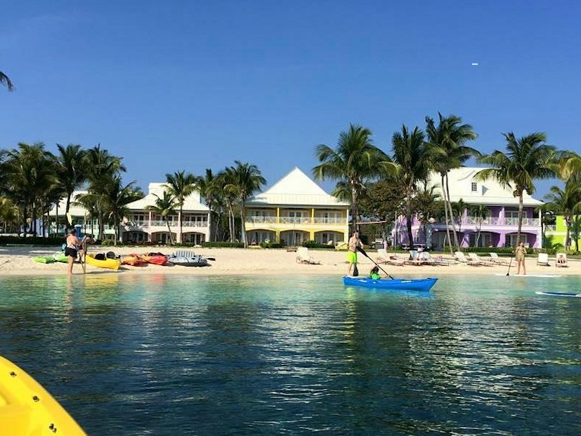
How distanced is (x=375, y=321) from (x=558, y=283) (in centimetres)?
1707

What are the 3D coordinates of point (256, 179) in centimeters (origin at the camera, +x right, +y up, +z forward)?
(-371, 414, 6150)

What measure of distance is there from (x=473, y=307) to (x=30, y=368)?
37.6 ft

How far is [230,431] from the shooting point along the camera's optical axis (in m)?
5.49

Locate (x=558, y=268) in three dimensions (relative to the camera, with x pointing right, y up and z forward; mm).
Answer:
(17356, -3296, 35990)

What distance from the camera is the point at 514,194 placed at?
48.2 meters

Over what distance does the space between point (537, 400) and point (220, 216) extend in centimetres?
7134

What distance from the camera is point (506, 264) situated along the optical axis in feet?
123

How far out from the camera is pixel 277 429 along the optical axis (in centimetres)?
555

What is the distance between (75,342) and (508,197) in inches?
2302

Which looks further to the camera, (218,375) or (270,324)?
(270,324)

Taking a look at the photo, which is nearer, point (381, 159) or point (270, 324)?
point (270, 324)

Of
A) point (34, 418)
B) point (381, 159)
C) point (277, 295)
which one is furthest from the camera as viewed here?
point (381, 159)

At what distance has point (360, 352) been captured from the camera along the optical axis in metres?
9.15

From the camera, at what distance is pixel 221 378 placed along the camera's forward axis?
7485 mm

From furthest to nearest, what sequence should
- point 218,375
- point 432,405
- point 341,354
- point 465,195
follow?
point 465,195
point 341,354
point 218,375
point 432,405

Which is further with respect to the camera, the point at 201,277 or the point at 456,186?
the point at 456,186

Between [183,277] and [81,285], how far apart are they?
6.36 metres

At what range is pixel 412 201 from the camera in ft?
190

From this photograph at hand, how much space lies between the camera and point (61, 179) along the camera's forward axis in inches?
2214

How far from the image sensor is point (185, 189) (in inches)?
2462

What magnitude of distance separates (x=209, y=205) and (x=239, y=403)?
61.8 metres

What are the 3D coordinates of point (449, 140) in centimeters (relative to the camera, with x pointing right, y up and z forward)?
(1396, 682, 4929)
